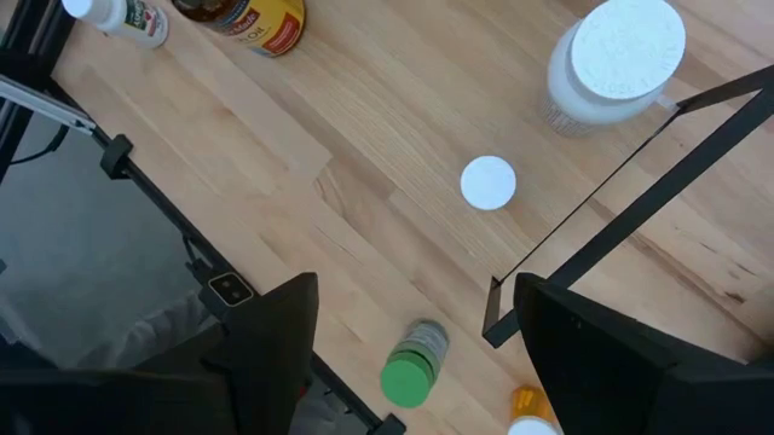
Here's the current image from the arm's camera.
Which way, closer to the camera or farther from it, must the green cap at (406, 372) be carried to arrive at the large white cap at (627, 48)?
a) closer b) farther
a)
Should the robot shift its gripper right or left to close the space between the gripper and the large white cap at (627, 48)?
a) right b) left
a)
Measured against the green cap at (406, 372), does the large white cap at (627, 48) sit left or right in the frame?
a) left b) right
b)
